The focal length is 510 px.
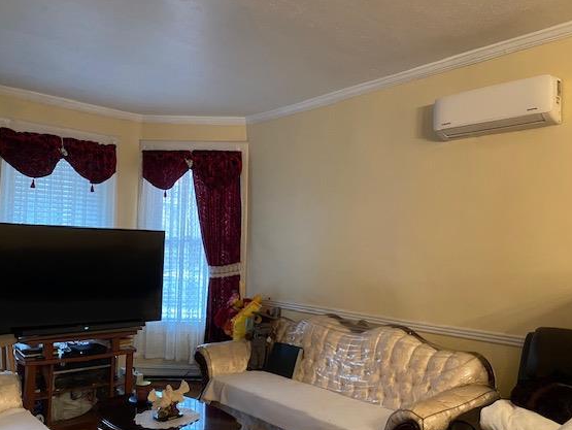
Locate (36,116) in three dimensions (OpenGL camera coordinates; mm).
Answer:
(-2217, 878, -4569)

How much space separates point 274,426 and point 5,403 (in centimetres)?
158

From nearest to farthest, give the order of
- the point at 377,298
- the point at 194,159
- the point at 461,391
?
the point at 461,391 < the point at 377,298 < the point at 194,159

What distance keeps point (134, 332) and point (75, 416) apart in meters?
0.77

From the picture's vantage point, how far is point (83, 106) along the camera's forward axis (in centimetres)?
483

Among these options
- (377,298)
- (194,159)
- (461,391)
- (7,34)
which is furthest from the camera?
(194,159)

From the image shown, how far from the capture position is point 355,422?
9.26ft

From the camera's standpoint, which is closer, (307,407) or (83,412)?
(307,407)

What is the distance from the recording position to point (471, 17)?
2.82 metres

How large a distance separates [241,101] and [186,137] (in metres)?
0.90

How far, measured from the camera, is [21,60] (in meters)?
3.69

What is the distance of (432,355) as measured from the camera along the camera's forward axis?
10.2 ft

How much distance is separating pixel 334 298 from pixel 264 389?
1.06 metres

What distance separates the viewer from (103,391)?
4216mm

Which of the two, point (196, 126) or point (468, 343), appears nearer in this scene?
point (468, 343)

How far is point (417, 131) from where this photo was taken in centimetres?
367

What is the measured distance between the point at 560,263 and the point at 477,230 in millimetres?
539

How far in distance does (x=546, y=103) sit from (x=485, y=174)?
0.58m

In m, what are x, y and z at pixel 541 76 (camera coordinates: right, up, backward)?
(1.45, 0.78, -2.87)

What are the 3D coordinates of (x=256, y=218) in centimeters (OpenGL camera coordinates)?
(-30, -3, -505)

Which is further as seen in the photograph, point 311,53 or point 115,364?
point 115,364

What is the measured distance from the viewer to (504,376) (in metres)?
3.06

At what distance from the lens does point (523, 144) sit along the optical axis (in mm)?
3094
